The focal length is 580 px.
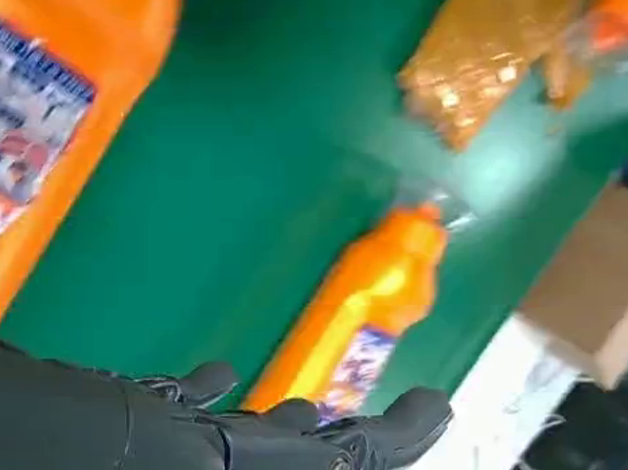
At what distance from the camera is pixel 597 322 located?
2.283ft

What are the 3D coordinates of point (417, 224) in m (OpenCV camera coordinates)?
(0.074, -0.007, 0.415)

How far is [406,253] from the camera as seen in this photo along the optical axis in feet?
1.361

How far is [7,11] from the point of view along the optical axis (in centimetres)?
18.5

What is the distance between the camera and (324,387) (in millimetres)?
408

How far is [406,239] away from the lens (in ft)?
1.357

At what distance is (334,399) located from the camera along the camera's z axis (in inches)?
16.50

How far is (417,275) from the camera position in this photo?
422 mm

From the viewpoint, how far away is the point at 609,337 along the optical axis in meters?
0.685

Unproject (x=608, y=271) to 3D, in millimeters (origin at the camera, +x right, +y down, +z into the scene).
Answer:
(360, 46, 710)

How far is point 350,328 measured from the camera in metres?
0.405
